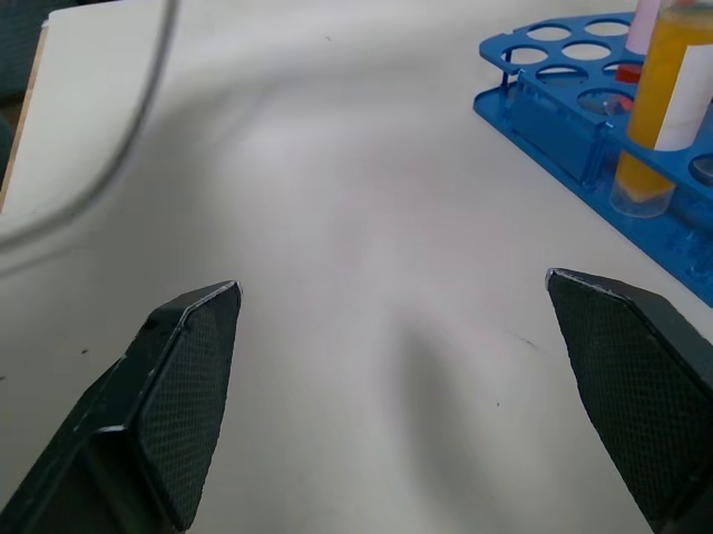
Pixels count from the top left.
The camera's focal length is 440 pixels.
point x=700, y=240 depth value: 0.20 m
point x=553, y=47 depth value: 0.28 m
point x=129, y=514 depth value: 0.06 m
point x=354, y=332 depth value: 0.20 m
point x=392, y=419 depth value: 0.17 m
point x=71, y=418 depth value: 0.06 m
